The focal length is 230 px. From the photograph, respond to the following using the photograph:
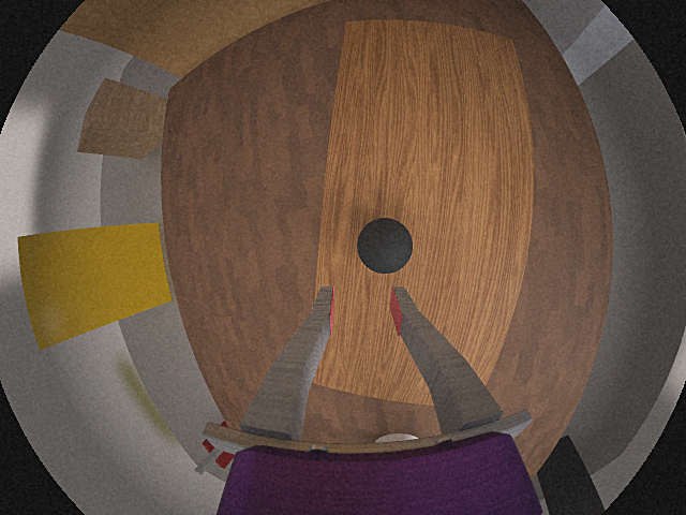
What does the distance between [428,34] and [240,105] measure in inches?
11.92

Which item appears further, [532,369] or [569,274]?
[532,369]

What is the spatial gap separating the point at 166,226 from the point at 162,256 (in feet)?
6.341

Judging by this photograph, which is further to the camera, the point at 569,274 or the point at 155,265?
the point at 155,265

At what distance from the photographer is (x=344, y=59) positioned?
228 mm

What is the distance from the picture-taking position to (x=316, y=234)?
0.274m

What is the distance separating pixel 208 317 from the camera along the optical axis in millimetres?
348

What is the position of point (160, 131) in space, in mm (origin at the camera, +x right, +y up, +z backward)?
(-1746, 1203, -1426)

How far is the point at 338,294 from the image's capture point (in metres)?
0.277

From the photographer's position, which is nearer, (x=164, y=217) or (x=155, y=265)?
(x=164, y=217)

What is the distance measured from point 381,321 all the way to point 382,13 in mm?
460

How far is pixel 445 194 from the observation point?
229 mm

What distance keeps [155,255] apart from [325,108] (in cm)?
222.0

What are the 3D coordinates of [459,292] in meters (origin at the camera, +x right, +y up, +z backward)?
(0.136, -0.041, -0.239)

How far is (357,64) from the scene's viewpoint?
22.6 centimetres

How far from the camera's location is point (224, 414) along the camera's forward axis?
15.64 inches

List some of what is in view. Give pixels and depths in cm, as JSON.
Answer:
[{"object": "ball", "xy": [385, 246], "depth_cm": 19.8}]

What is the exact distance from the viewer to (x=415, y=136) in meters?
0.227
